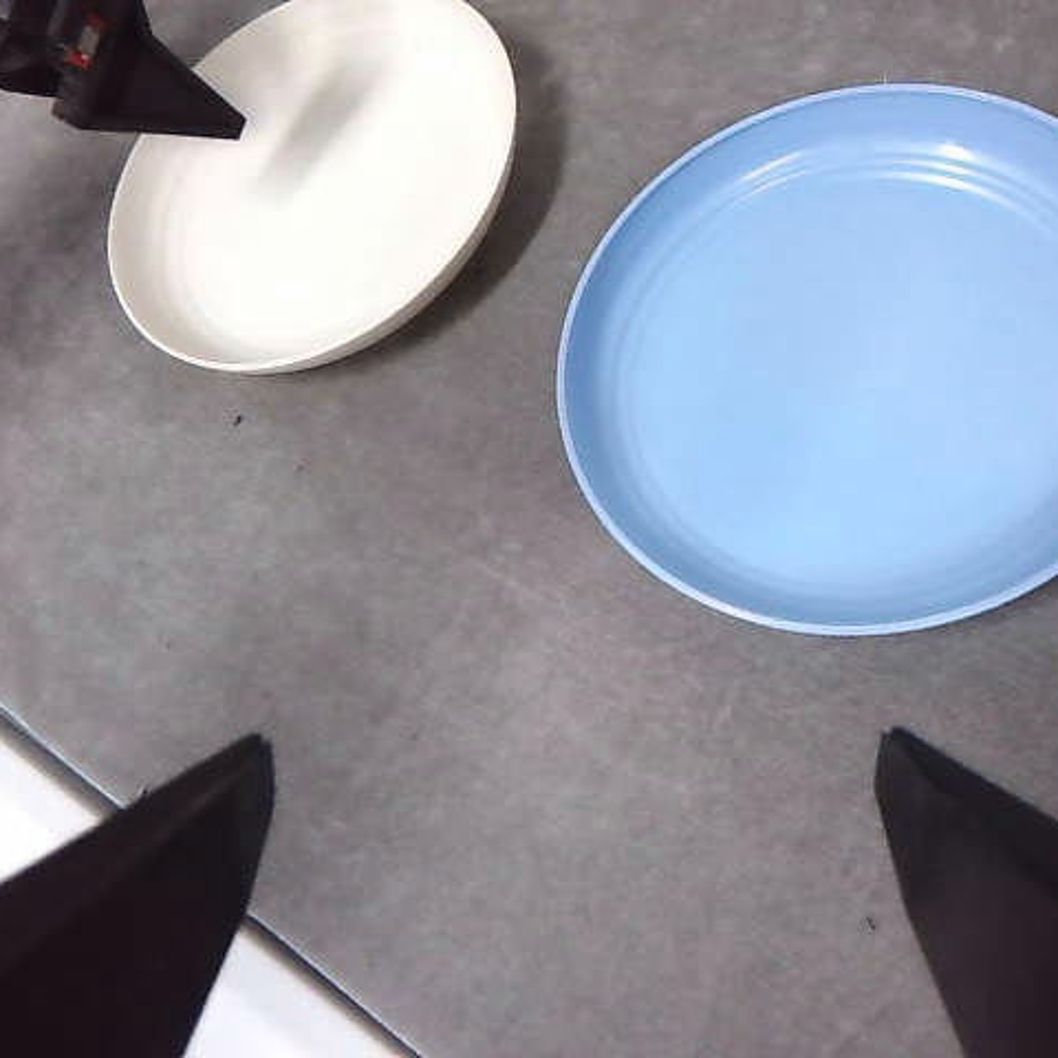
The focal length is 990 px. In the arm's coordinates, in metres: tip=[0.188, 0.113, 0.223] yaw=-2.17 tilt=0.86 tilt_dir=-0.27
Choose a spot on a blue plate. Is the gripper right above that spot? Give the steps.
Blue plate: at (878, 355)
Where the gripper would land: (813, 895)
Gap right in the image: about 0.040 m
Gap up in the image: about 0.172 m
Image right, in the arm's axes = (cos(yaw), sin(yaw)) = (cos(-2.17), sin(-2.17)) = (-0.564, -0.826)
Image up, in the arm's axes = (-sin(yaw), cos(yaw)) = (0.826, -0.564)
Move = gap right * image right + gap up * image up = 0.040 * (-0.564, -0.826) + 0.172 * (0.826, -0.564) = (0.120, -0.130) m
Target = tip + move = (0.188, 0.113) + (0.120, -0.130) = (0.308, -0.017) m
Distance to move = sqrt(0.120^2 + (-0.130)^2) = 0.177 m
Lined up (within 0.02 m)? 0.177 >= 0.02, so no
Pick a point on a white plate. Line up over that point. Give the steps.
White plate: at (327, 199)
Where the gripper would land: (813, 895)
Gap right in the image: about -0.180 m
Gap up in the image: about 0.290 m
Image right, in the arm's axes = (cos(yaw), sin(yaw)) = (cos(-2.17), sin(-2.17)) = (-0.564, -0.826)
Image up, in the arm's axes = (-sin(yaw), cos(yaw)) = (0.826, -0.564)
Move = gap right * image right + gap up * image up = -0.180 * (-0.564, -0.826) + 0.290 * (0.826, -0.564) = (0.341, -0.015) m
Target = tip + move = (0.188, 0.113) + (0.341, -0.015) = (0.529, 0.098) m
Distance to move = sqrt(0.341^2 + (-0.015)^2) = 0.341 m
Lined up before moving (within 0.02 m)? 0.341 >= 0.02, so no
